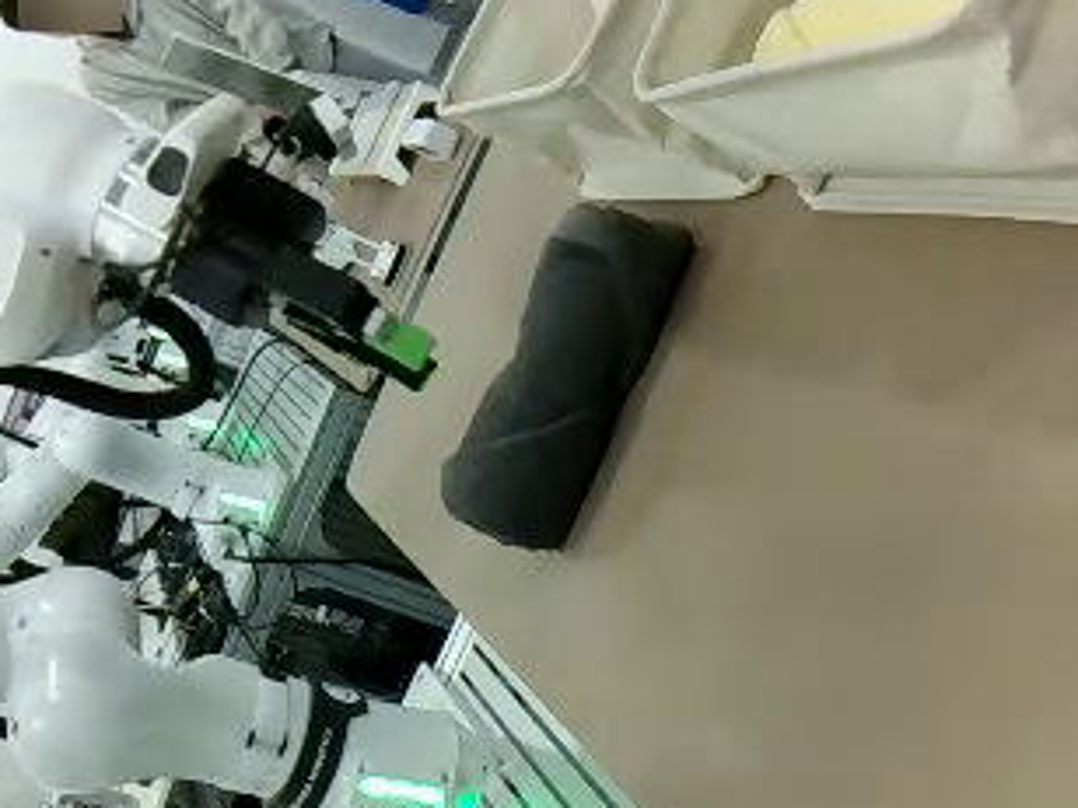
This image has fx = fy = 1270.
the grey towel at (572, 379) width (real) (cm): 7.5
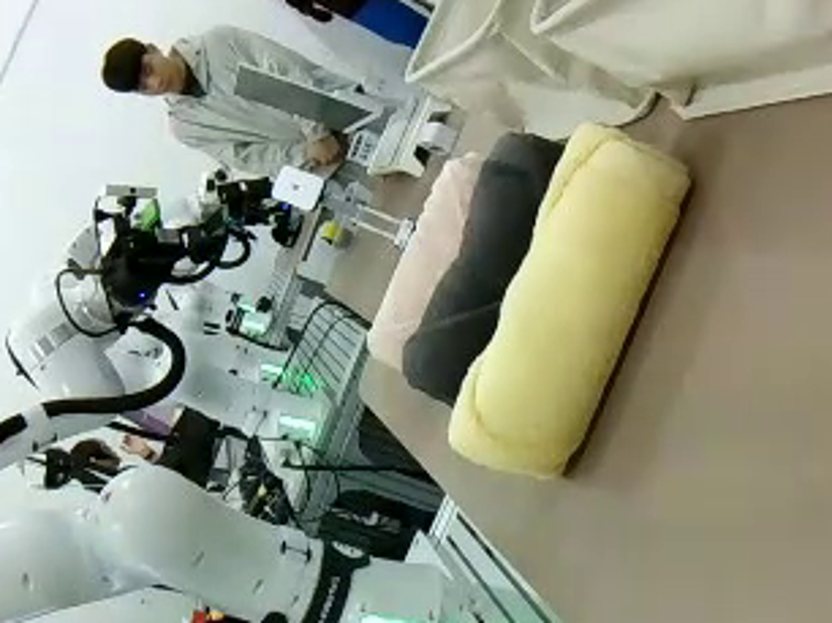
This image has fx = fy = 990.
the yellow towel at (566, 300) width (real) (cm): 7.9
